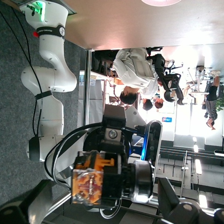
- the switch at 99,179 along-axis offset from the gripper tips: 0.008 meters
